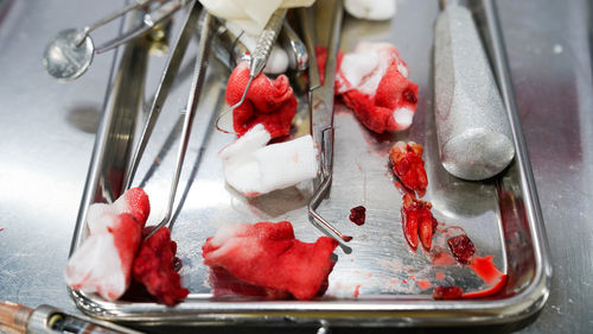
Q: What is the distance between the camera and the red-soaked swab near (272, 257)? Use inches.
A: 12.1in.
Q: Range to the surface at (159, 50)? Use inches.
A: 15.8in.
Q: For my depth test, please say which of the surface at (569, 108) and the surface at (236, 240) is the farther object.
A: The surface at (569, 108).
Q: Kindly provide the distance between the red-soaked swab near (272, 257) and the surface at (159, 50). Use inches.
A: 5.7in.
Q: What distance is the gray textured handle near (267, 42) from the camera at? Use inches.
A: 13.8in.
Q: Where along the depth axis is the white cotton gauze near (267, 163), counting from the camera? Use inches.
A: 13.1in.
Q: What's the camera depth reading for the surface at (13, 207)? Use inches.
A: 13.8in.
Q: The white cotton gauze near (267, 163) from the gray textured handle near (267, 42), distance? Use inches.
A: 2.2in.
